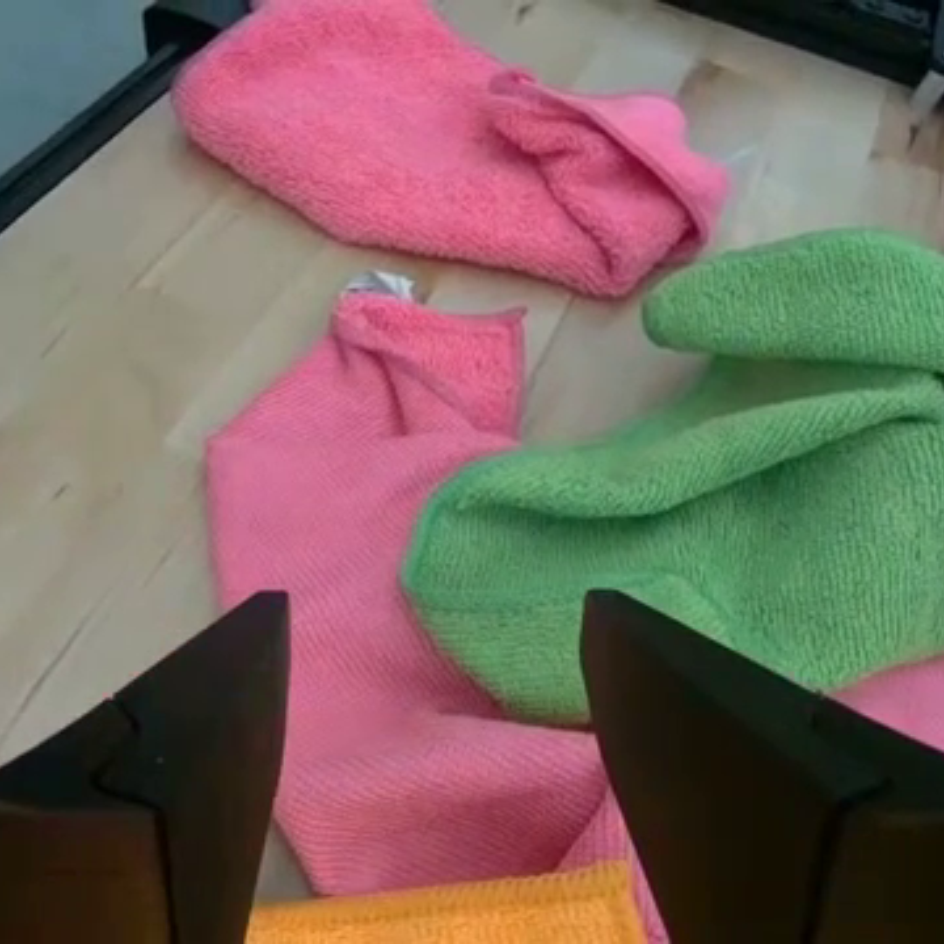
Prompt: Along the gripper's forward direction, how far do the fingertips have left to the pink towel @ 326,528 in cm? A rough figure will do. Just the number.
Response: 12

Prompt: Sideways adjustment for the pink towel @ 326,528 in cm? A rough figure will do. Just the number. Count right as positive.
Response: -2

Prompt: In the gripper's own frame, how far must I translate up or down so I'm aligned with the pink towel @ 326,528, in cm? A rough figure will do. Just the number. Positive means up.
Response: -4

